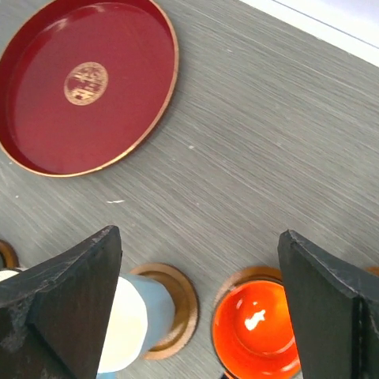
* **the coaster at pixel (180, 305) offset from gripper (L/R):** Left: 2.6 centimeters
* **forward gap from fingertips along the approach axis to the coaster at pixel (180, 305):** 7.2 centimeters
